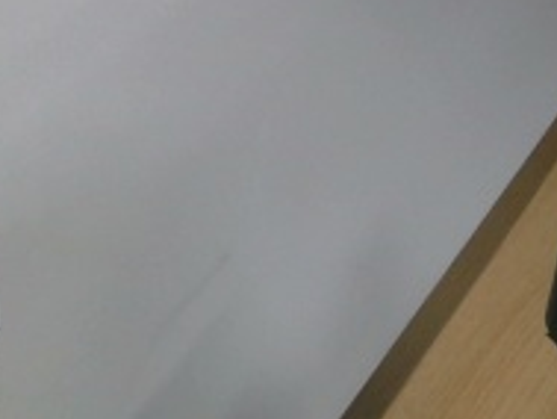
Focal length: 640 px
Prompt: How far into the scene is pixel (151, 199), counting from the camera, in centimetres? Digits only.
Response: 17.0

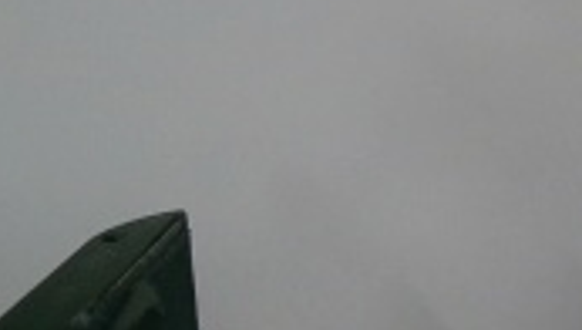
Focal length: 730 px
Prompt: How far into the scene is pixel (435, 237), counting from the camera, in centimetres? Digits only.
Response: 13.9

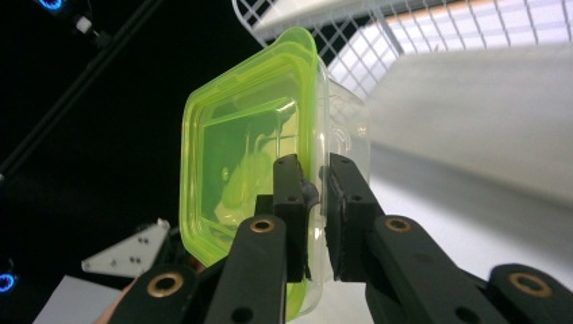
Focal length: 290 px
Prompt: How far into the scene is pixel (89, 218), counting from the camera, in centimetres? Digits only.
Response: 106.0

